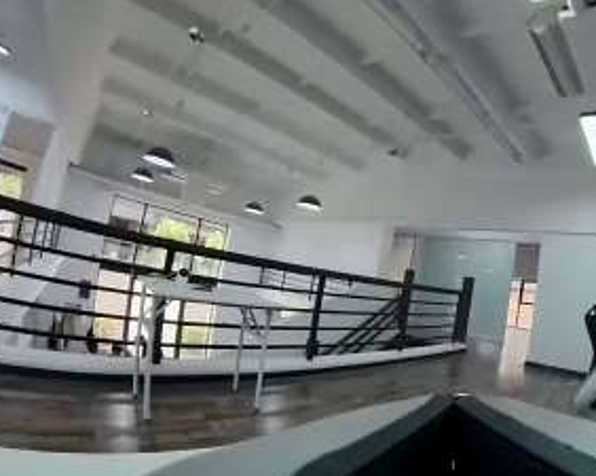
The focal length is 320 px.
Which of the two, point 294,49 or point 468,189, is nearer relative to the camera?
point 294,49

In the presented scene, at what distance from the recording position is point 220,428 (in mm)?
1779

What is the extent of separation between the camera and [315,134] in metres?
6.085

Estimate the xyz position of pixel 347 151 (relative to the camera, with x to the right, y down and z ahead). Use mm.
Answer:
(905, -1717, 6278)

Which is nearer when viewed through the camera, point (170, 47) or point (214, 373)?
point (214, 373)

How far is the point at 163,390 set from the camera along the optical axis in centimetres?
215.4

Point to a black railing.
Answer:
(170, 257)

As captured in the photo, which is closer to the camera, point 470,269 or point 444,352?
point 444,352

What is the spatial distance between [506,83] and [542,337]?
3452 mm

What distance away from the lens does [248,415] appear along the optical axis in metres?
1.960

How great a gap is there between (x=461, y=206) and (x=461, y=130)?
1.307 m

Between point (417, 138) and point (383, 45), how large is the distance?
7.471 feet

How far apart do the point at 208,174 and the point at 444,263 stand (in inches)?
194.94

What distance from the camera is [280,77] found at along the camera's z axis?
4.426m

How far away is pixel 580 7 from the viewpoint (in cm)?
105.7

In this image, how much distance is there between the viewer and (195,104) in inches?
227.38

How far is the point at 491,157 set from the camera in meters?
4.537

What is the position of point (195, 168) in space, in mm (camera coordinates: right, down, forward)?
(-2099, -1369, 6851)
